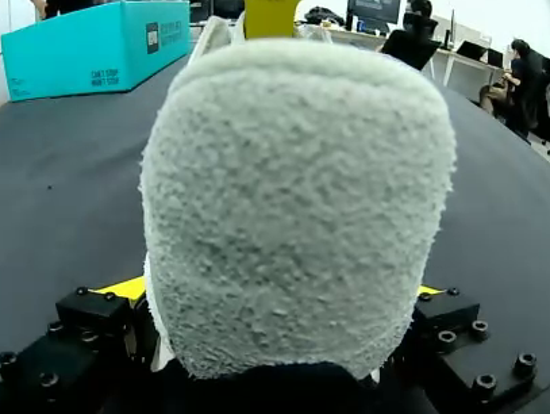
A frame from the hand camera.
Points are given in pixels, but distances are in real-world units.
Please estimate how far pixel (211, 83) lies from pixel (100, 283).
About 13.2 centimetres, straight-line.
From where the camera sits, does pixel (327, 336) lie nearer than pixel (100, 283)? Reply YES or NO.
YES
Distance from camera: which is greater, pixel (211, 83) or pixel (452, 77)?
Pixel (452, 77), it's more distant.
Is pixel (130, 110) in front of pixel (452, 79), as seen from the camera? Reply YES or NO.
YES
Estimate the true distance between pixel (327, 336) and pixel (130, 110).
My estimate is 34.7 centimetres.
Under 8 centimetres from the camera, pixel (46, 242)? Reply YES or NO.
NO
